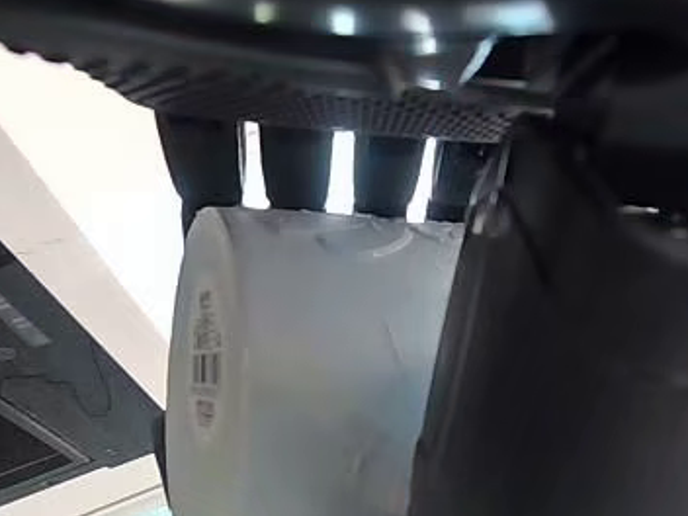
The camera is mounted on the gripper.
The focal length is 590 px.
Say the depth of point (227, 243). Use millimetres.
Roughly 102 mm
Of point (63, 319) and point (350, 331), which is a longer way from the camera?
Point (63, 319)
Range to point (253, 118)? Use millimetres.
Roughly 94 mm
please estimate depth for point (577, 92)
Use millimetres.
Roughly 52 mm
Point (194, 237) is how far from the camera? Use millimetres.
Roughly 113 mm
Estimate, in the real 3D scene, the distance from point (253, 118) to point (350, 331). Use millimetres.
Roughly 37 mm
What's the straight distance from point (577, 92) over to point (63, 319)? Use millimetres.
Roughly 468 mm
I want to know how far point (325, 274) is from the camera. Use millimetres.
Roughly 102 mm
